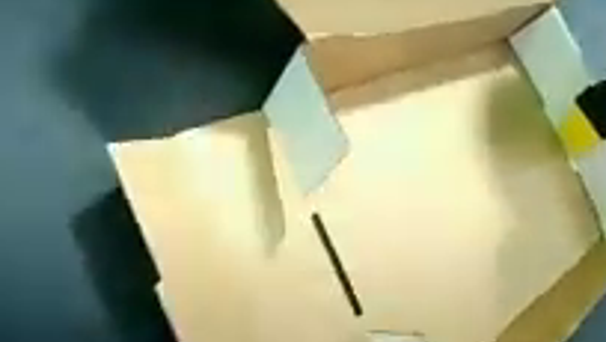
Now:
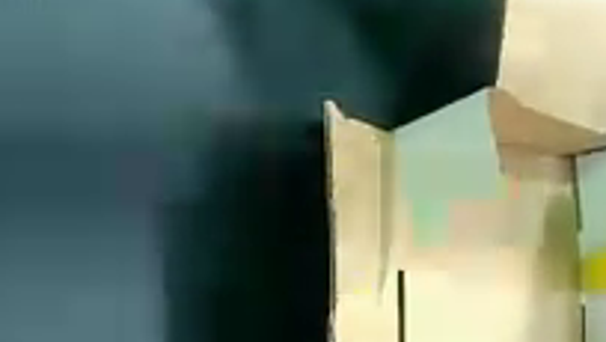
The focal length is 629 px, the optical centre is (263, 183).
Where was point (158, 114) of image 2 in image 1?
[42, 165]
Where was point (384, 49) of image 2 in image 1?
[230, 38]
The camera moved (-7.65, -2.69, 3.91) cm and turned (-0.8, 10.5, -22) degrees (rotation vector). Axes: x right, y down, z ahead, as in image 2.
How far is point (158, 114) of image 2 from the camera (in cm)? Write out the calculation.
In image 1: (42, 165)
Lens distortion: too large to triangulate
Depth ≈ 14.8 cm
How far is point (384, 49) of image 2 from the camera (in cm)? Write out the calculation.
In image 1: (230, 38)
Lens distortion: small
Corrected for the turn = (230, 38) rotated by (0.8, -10.5, 22) degrees = (175, 2)
Parallax in x = 175 - 384 = -209 px
Pixels from centre = 175 - 263 = -88 px
Depth = (focal length · move right - pixels from centre · move ahead) / parallax = (629 · (-7.65) - (-88) · 3.91) / (-209) = (-4811.85 - (-344.08)) / (-209) = -4467.77 / (-209) = 21.4 cm
